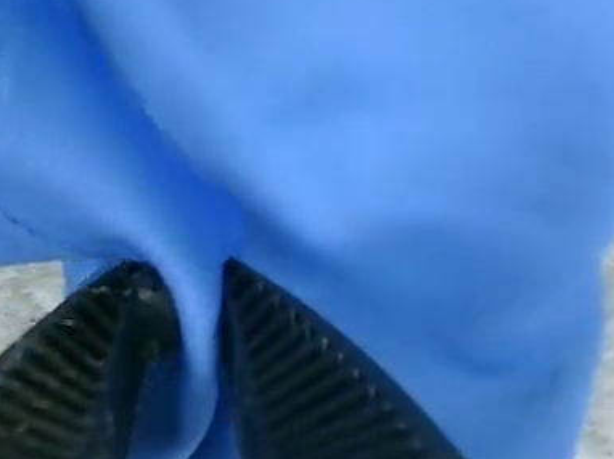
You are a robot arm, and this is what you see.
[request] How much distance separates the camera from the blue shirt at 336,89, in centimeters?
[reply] About 13.6cm from the camera.
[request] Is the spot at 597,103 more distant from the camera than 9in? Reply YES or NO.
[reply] NO
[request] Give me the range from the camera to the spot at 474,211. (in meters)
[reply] Its depth is about 0.149m.
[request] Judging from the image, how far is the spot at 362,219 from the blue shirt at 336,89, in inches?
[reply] Roughly 1.1in.
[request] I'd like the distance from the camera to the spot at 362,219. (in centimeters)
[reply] It's about 14.8cm away.
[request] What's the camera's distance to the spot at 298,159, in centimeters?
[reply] Roughly 14.2cm from the viewpoint.
